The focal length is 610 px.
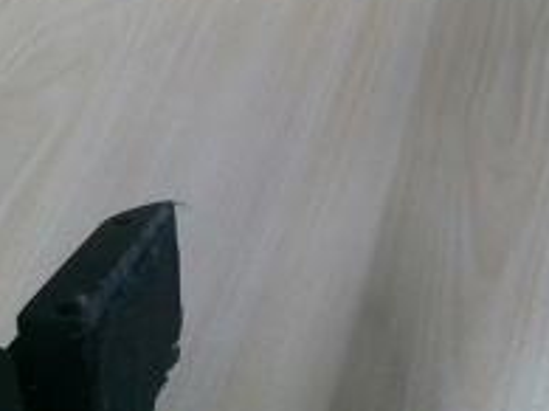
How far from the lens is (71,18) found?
0.26m

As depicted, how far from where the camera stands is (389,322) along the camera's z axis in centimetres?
18.0

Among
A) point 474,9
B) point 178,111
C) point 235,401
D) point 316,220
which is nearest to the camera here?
point 235,401

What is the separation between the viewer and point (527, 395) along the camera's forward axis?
6.57 inches

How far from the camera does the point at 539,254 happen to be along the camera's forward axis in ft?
0.62

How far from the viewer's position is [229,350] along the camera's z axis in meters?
0.18

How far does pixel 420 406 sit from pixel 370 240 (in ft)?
0.18

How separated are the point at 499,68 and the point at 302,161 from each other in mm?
89

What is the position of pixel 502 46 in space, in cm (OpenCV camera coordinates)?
(9.2, -6.4, 23.8)

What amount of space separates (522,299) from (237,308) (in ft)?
0.28

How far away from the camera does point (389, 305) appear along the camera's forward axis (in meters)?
0.18

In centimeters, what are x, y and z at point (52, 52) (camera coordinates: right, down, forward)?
(-8.7, -6.1, 24.7)

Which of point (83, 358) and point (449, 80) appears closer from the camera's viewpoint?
point (83, 358)

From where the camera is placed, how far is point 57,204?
0.685 feet

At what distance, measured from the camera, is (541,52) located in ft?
0.78

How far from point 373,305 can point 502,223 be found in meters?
0.05

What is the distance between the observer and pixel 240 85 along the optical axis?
233 millimetres

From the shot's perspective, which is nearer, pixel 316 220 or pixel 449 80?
pixel 316 220

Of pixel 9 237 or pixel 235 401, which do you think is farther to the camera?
pixel 9 237

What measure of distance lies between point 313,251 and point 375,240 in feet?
0.07

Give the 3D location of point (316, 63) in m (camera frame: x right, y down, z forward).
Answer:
(0.017, -0.055, 0.238)

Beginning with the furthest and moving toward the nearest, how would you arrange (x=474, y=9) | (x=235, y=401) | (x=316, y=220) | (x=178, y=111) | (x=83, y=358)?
(x=474, y=9)
(x=178, y=111)
(x=316, y=220)
(x=235, y=401)
(x=83, y=358)
